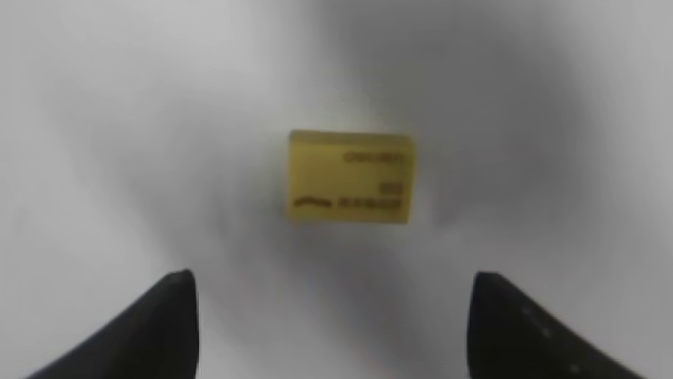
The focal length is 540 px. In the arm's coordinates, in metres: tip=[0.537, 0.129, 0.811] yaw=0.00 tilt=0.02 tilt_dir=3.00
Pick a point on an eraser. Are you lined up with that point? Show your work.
Eraser: at (345, 177)
Where the gripper would land: (332, 241)
Error right in the picture ~ 0.003 m
Error up in the picture ~ 0.024 m
Picture right, in the arm's axes = (cos(yaw), sin(yaw)) = (cos(0.00), sin(0.00)) = (1.000, 0.000)
Picture up, in the arm's axes = (-sin(yaw), cos(yaw)) = (0.000, 1.000)
Move = error right * picture right + error up * picture up = 0.003 * (1.000, 0.000) + 0.024 * (0.000, 1.000) = (0.003, 0.024) m
New position = tip + move = (0.537, 0.129) + (0.003, 0.024) = (0.540, 0.153) m
Length of the move = sqrt(0.003**2 + 0.024**2) = 0.024 m
Lined up (within 0.02 m)? 0.024 >= 0.02, so no
